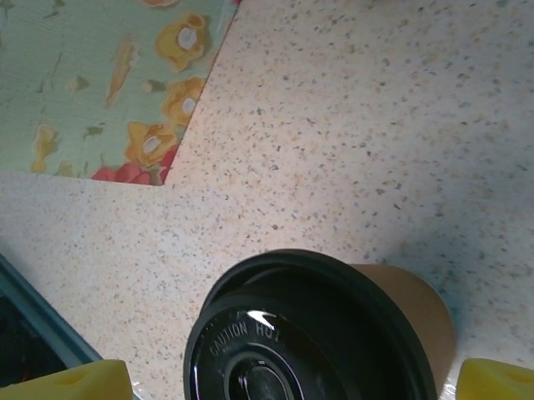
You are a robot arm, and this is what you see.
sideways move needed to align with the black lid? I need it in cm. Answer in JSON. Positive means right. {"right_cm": 0.4}
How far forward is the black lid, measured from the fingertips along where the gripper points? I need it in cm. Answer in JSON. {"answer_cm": 0.5}
